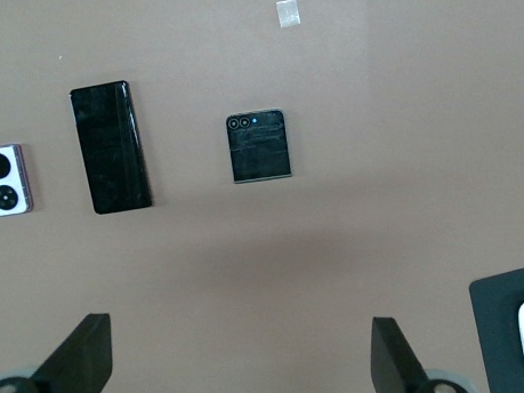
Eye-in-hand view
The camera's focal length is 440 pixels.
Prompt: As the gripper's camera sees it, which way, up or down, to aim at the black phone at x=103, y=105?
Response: up

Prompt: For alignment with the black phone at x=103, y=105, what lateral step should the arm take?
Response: left 192mm

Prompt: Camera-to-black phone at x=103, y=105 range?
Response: 531mm

